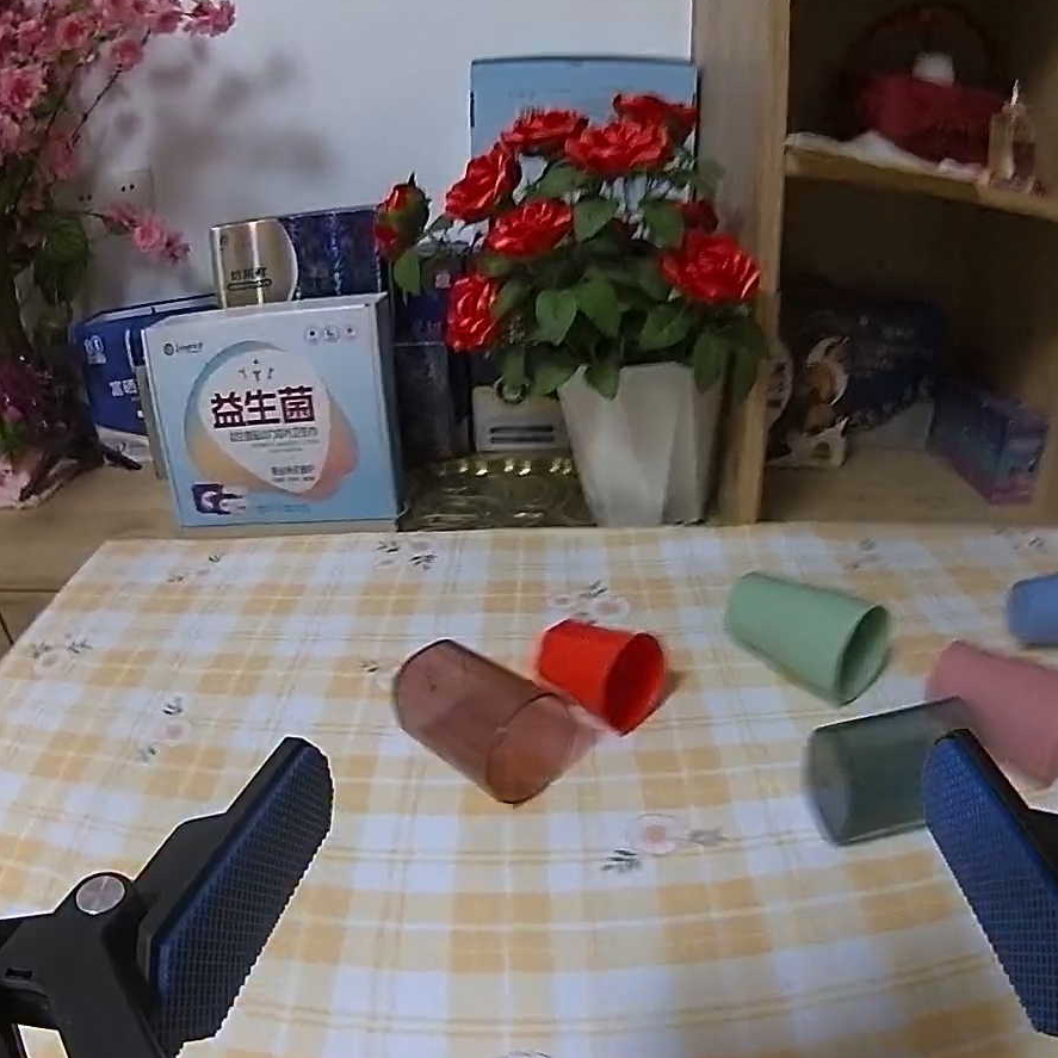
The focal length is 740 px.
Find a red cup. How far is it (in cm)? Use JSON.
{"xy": [611, 674], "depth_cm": 46.4}
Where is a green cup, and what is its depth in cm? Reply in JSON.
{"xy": [829, 642], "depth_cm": 45.6}
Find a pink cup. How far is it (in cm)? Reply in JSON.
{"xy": [1028, 706], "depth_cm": 38.9}
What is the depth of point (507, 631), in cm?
55.4
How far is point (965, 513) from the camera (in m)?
0.822
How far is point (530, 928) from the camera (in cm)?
32.4
